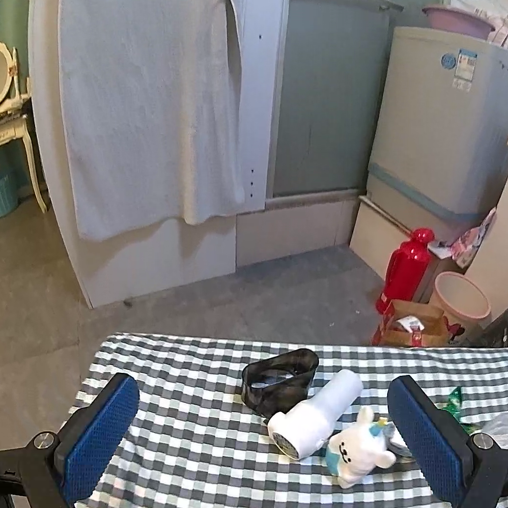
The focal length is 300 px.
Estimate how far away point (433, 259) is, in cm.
97.9
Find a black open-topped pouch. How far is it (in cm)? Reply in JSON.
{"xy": [280, 384], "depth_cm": 26.5}
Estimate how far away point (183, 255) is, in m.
1.078
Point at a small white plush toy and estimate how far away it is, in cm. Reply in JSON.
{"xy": [355, 453], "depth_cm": 20.7}
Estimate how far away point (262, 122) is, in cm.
90.6
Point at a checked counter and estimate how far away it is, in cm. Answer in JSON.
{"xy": [196, 504], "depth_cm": 20.5}
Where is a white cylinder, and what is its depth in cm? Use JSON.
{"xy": [316, 413], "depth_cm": 24.3}
